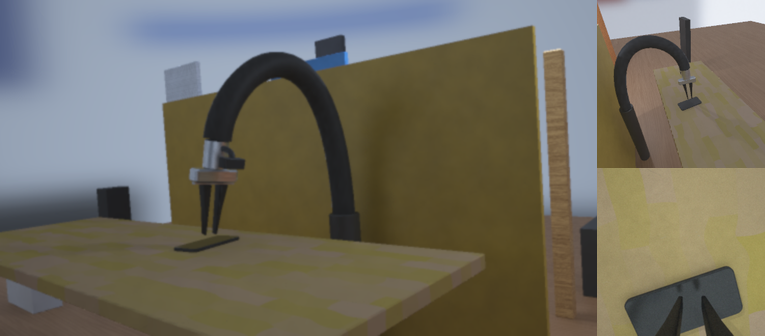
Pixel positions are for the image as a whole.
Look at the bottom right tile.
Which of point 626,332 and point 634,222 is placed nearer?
point 634,222

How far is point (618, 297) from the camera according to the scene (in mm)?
192

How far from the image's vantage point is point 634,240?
17.9cm

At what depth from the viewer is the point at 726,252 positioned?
0.608ft

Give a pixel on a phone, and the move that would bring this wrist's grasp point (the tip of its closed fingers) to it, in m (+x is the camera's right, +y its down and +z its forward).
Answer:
(692,289), offset (0.002, -0.011, 0.019)

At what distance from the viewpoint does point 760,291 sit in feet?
0.652

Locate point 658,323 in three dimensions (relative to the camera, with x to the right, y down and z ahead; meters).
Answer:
(-0.032, 0.099, 0.193)

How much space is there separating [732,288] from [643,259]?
129 millimetres

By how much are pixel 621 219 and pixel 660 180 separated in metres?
0.068

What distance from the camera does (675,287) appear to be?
0.184 m

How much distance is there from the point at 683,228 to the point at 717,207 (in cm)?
5.1

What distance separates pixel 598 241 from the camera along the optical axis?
177mm

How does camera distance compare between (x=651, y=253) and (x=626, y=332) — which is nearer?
(x=651, y=253)

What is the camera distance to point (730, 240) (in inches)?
7.18

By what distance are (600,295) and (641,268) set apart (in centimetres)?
6.6

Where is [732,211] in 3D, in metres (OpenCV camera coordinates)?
(0.068, -0.054, 0.175)

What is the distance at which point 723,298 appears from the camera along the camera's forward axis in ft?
0.621
